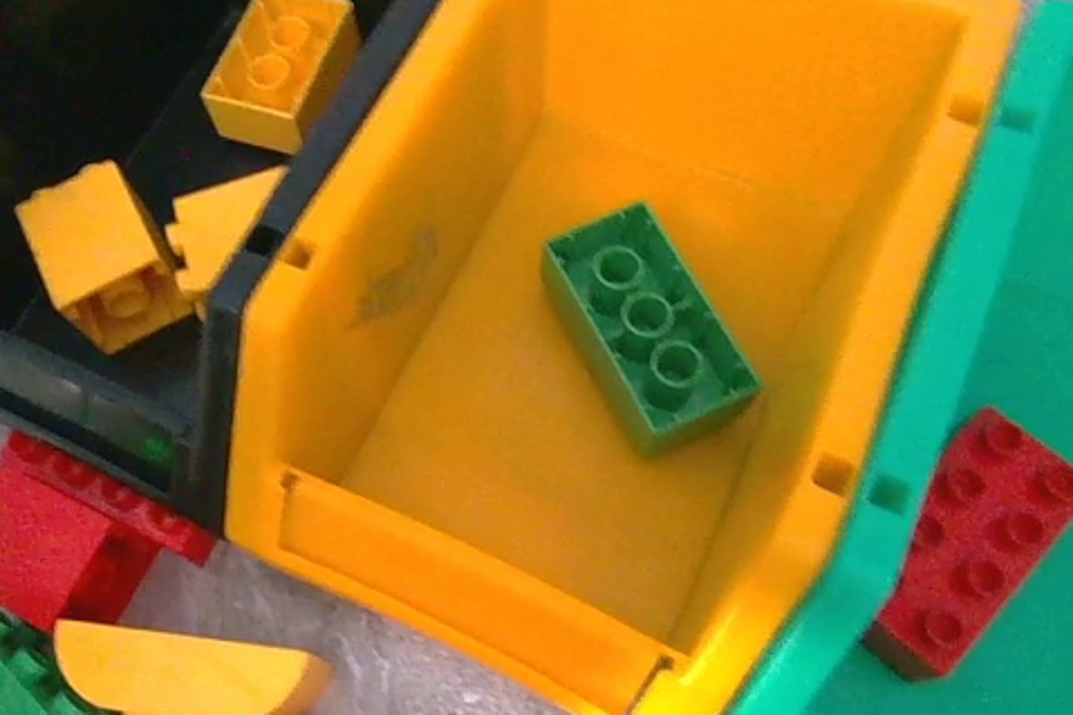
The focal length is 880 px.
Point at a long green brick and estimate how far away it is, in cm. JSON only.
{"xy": [650, 326], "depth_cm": 24.1}
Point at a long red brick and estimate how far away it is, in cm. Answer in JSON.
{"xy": [973, 539], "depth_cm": 20.7}
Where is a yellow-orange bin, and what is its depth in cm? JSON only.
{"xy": [449, 595], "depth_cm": 19.9}
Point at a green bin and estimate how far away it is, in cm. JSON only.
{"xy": [1053, 214], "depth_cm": 22.2}
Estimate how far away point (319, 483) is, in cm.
20.4
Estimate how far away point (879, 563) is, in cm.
15.2
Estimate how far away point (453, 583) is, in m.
0.20
